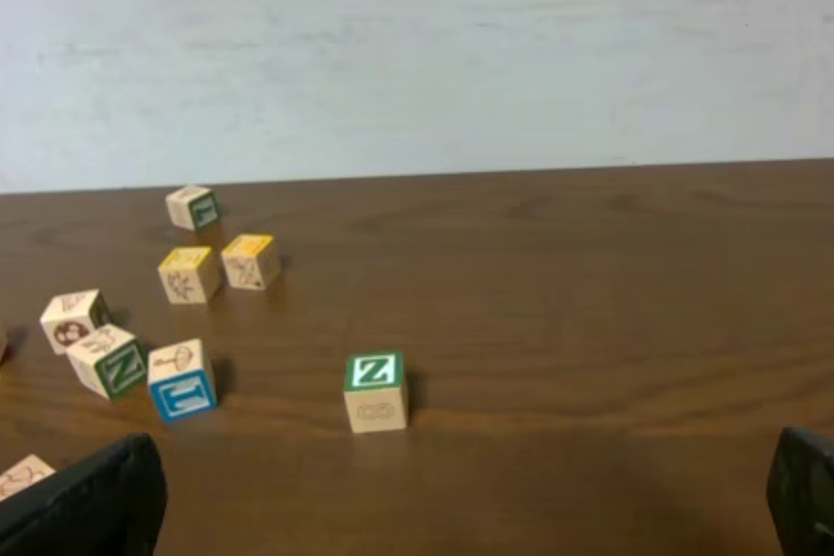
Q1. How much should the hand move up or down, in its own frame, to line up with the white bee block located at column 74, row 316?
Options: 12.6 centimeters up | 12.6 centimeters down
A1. 12.6 centimeters down

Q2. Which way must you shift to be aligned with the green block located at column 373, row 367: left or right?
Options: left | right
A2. left

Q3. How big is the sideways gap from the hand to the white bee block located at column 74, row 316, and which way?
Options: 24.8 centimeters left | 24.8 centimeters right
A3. 24.8 centimeters left

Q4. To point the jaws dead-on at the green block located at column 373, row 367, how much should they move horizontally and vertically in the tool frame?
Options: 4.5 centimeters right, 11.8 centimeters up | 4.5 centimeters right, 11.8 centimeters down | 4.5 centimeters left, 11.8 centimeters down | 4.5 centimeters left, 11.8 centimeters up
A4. 4.5 centimeters left, 11.8 centimeters down

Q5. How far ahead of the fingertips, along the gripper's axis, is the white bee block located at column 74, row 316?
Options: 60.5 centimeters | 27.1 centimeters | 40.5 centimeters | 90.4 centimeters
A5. 27.1 centimeters

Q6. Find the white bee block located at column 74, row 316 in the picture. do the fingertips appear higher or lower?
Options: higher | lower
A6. lower

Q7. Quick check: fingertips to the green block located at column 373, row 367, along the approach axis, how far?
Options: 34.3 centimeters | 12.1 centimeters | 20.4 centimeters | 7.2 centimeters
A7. 20.4 centimeters

